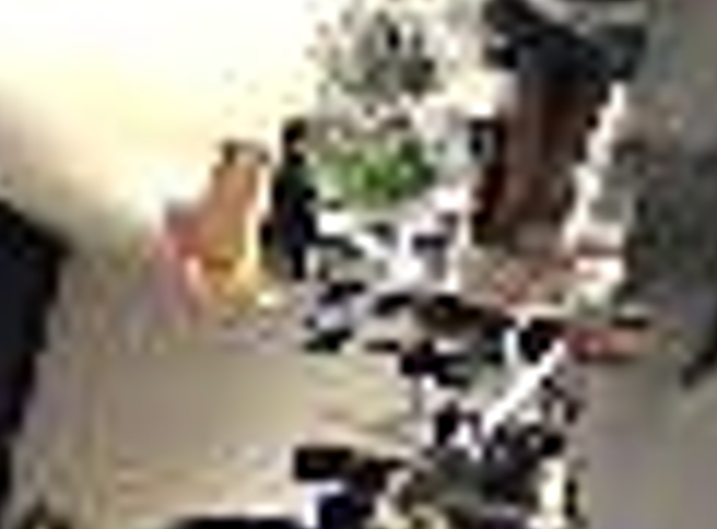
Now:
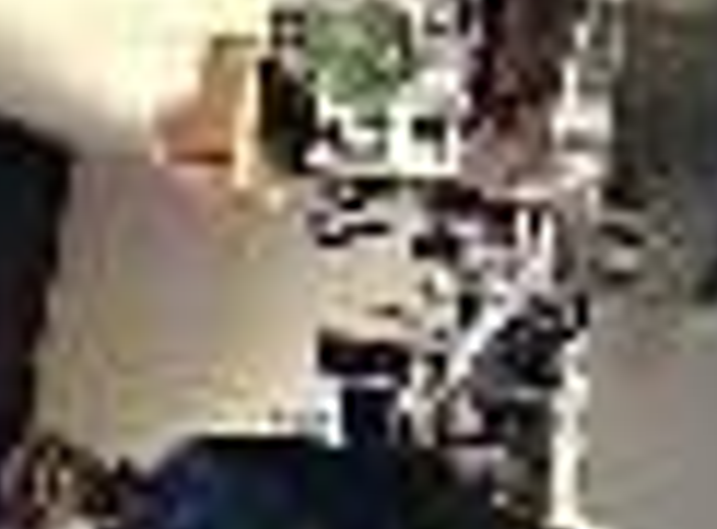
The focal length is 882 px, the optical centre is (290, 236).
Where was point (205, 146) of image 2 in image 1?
[208, 246]
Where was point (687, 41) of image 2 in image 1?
[679, 172]
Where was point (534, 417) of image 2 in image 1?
out of view
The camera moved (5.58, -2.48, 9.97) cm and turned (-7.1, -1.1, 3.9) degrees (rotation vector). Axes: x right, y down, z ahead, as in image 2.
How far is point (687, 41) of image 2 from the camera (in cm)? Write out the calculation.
Same point in image 1: (679, 172)
Lens distortion: too large to triangulate
Depth ≈ 41.9 cm
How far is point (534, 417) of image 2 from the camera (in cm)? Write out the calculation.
Same point in image 1: out of view, so can't triangulate
Depth ≈ 617.3 cm
